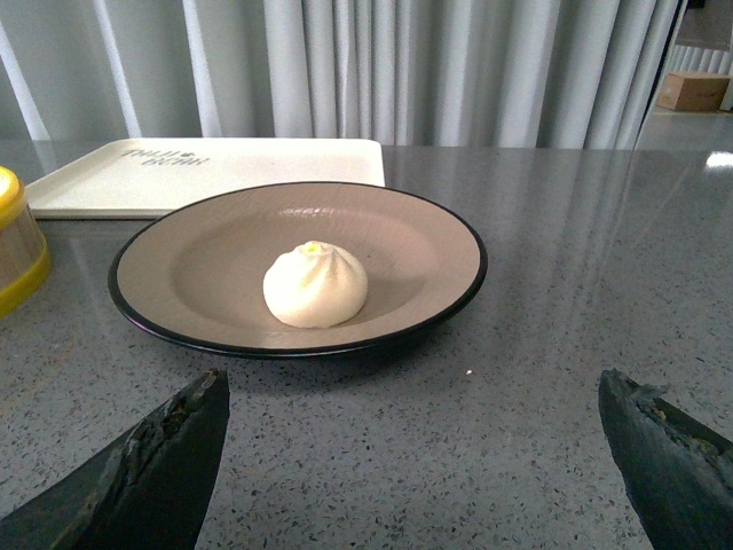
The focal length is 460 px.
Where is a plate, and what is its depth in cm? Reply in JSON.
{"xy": [187, 275], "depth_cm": 28.9}
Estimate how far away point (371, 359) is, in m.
0.265
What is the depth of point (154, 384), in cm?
24.6
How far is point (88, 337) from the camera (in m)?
0.282
